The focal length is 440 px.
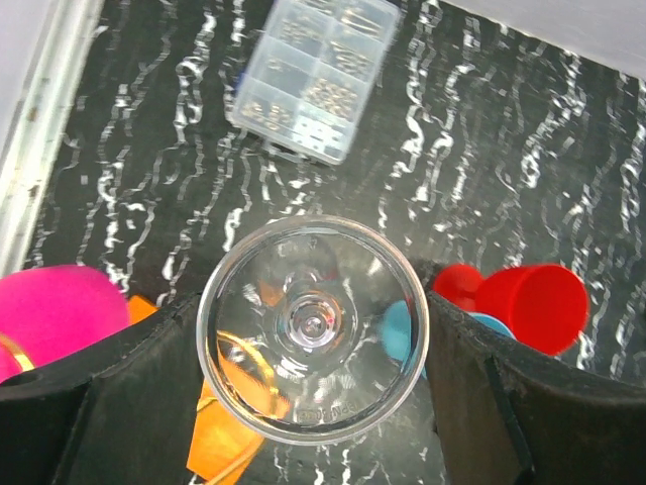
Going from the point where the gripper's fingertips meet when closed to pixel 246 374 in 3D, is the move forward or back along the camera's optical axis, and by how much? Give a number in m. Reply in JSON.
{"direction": "back", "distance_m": 0.019}

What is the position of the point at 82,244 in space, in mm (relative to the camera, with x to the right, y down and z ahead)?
(-264, 2, 477)

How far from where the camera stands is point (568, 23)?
556mm

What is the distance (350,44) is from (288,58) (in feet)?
0.25

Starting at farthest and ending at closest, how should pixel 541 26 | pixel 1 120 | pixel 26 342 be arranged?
pixel 541 26 → pixel 1 120 → pixel 26 342

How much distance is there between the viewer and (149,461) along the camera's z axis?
9.3 cm

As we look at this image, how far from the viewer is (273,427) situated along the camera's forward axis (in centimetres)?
12.5

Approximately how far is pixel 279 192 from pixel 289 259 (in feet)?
1.28

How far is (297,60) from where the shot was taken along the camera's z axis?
48.8 cm

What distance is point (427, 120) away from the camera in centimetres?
55.7

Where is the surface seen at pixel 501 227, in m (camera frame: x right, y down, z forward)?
(0.234, -0.019, 0.572)

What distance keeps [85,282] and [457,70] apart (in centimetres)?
50.2

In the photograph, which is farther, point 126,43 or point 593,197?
point 593,197

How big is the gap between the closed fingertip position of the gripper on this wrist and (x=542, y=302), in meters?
0.37

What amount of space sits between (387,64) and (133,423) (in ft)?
1.79

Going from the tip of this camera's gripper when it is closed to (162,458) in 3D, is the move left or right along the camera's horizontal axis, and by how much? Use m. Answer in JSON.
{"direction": "left", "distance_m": 0.035}

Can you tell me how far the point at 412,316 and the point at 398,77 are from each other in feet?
1.59

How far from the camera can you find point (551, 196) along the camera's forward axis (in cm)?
58.8

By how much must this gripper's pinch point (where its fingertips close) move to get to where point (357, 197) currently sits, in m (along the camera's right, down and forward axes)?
(0.045, -0.074, 0.387)

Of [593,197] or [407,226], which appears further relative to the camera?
[593,197]

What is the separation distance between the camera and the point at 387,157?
54.5 cm

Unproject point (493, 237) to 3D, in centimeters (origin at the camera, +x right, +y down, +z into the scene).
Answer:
(22.2, -0.6, 56.9)

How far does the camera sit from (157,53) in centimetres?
49.7

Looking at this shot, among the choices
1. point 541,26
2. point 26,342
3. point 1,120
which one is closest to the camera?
point 26,342

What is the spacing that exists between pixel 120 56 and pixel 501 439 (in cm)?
54.4

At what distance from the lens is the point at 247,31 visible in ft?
1.70

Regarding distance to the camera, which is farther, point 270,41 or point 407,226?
point 407,226
